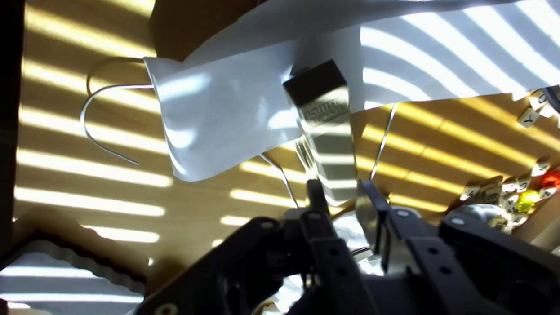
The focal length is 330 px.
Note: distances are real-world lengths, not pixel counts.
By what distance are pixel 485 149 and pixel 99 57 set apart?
0.36 m

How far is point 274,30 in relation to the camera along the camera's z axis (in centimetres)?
19.7

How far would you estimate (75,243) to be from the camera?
26.3 centimetres

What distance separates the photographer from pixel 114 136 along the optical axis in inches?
8.91

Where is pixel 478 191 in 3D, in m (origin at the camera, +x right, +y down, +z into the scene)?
(0.230, 0.039, 0.380)

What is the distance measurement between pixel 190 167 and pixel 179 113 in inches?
1.53

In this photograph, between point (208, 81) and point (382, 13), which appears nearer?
point (208, 81)

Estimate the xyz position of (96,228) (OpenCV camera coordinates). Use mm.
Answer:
(-145, 57, 262)

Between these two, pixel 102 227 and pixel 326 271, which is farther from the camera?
pixel 102 227

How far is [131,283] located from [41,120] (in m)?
0.16

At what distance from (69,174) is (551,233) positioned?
571 millimetres

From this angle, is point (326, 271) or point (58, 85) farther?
point (58, 85)

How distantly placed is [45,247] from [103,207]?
47 mm

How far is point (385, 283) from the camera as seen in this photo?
0.304 feet

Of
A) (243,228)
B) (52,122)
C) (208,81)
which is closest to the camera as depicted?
(243,228)

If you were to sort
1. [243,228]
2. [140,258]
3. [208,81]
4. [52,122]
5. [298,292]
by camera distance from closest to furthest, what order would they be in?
[243,228] → [208,81] → [52,122] → [140,258] → [298,292]

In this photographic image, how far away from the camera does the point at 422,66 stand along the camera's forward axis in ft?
0.81

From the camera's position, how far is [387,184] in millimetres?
334

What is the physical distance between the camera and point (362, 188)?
159mm

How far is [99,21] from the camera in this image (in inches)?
7.35

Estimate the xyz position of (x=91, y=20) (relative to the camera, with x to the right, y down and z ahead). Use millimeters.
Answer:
(-105, -76, 186)

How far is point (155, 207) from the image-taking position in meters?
0.27

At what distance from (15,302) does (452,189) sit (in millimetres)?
436
